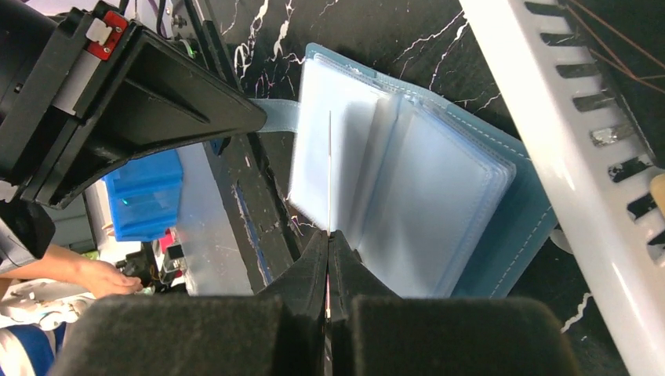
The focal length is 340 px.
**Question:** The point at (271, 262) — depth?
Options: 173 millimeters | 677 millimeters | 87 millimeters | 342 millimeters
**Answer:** 342 millimeters

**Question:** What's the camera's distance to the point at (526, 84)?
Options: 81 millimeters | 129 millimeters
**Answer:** 81 millimeters

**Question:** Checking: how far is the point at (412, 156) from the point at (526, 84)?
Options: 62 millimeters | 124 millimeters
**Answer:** 62 millimeters

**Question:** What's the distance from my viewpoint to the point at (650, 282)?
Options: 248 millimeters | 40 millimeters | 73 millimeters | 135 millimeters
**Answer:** 73 millimeters

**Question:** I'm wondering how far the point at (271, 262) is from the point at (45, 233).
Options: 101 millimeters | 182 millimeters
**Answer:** 182 millimeters

